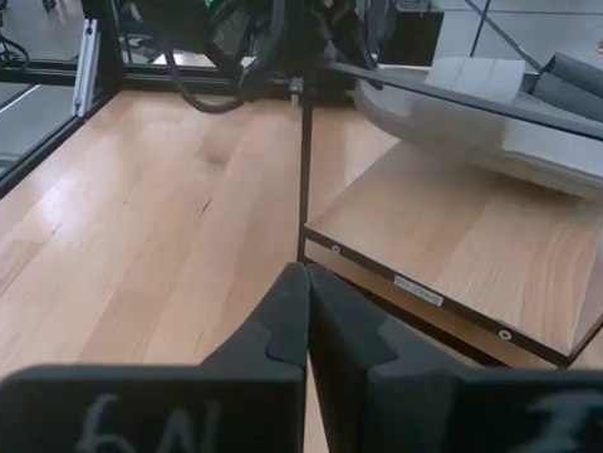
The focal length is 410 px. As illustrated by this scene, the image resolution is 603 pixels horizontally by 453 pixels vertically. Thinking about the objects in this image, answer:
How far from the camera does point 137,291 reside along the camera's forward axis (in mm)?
333

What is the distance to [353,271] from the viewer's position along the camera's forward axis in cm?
35.0

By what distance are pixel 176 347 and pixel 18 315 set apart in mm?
137

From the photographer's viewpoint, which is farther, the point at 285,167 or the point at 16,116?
the point at 16,116

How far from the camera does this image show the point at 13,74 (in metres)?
0.66

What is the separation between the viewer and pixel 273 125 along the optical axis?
0.58 m

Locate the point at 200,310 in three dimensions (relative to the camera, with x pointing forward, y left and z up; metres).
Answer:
(0.323, 0.082, -0.067)

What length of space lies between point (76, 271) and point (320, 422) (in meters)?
0.24

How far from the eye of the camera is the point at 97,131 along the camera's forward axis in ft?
1.79

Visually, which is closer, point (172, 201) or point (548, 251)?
point (548, 251)

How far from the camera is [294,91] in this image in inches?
24.60

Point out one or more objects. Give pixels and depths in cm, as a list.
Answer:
- wooden board (452, 239): 33.3 cm

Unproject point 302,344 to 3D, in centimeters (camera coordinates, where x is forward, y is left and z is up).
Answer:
(6.6, 0.0, -1.9)

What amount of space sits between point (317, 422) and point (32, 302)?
0.25 m

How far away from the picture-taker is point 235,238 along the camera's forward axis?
15.38 inches

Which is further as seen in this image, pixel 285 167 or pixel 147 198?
pixel 285 167

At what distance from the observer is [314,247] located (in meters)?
0.37

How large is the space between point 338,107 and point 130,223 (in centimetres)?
37.3
